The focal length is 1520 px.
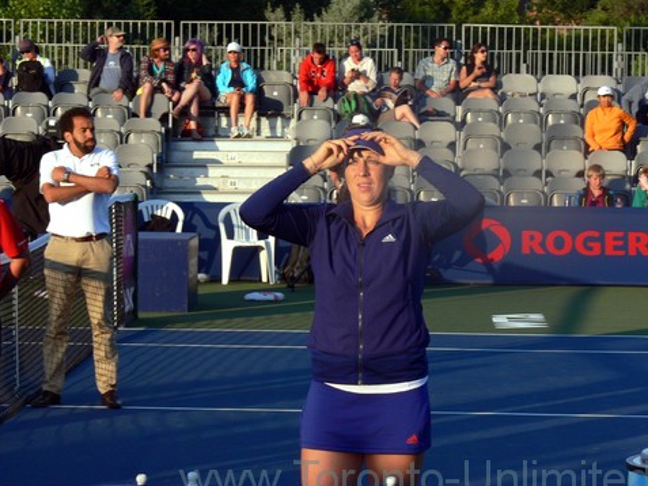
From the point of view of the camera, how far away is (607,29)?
26540mm

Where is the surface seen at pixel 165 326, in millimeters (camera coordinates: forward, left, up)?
(15419, 1606, -844)

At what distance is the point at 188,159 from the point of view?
23262 millimetres

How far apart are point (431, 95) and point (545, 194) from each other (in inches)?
149

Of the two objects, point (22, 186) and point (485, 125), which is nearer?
point (22, 186)

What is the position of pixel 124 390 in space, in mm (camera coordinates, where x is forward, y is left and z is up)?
(11884, 1553, -1146)

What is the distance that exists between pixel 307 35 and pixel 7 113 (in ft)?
23.5

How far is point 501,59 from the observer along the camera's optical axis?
2721 centimetres

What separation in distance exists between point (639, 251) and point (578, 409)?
818 centimetres

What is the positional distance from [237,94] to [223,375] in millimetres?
11423

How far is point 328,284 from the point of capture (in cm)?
582

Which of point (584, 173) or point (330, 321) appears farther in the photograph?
point (584, 173)

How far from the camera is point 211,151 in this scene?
2338cm

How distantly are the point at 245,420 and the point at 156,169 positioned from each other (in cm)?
1221

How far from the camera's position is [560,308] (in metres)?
16.9

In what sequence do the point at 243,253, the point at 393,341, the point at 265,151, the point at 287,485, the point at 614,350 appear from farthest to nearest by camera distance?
the point at 265,151 → the point at 243,253 → the point at 614,350 → the point at 287,485 → the point at 393,341

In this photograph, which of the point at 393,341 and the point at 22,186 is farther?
the point at 22,186

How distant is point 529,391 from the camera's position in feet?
38.9

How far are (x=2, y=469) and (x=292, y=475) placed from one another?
176 cm

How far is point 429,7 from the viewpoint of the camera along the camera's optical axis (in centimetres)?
7764

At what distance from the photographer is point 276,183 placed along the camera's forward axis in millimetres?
5926

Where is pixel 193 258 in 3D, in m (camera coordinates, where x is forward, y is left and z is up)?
(16.38, 1.40, -0.17)

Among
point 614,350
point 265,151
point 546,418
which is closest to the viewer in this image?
point 546,418
